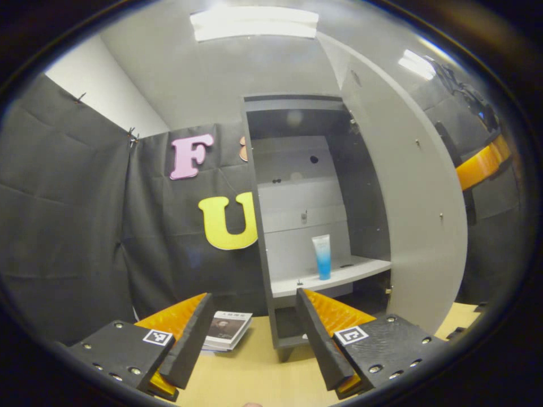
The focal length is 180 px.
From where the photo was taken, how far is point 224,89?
1868 millimetres

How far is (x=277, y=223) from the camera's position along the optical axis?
74.1 cm

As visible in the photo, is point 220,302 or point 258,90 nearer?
point 220,302

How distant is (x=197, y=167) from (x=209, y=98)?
168.3cm

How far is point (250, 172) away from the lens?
45.9 centimetres

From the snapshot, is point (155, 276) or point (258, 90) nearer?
point (155, 276)

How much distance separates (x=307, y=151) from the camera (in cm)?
83.8

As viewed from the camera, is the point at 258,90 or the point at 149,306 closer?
the point at 149,306

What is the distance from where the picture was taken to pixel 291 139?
0.846m

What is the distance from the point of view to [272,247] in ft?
2.344

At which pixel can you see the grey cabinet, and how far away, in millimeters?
(307, 118), 631 millimeters

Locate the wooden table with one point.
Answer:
(254, 373)

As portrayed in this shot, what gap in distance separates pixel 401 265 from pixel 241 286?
2.667ft

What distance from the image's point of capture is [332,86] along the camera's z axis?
191.7 cm

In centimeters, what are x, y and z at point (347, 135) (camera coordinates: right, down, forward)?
(31.0, -30.6, 63.9)

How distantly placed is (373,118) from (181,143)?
46.37 inches

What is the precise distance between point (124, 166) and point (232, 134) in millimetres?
843

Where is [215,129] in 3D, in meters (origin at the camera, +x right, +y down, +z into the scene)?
(-0.402, -0.634, 1.198)

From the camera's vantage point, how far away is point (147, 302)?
76.1cm
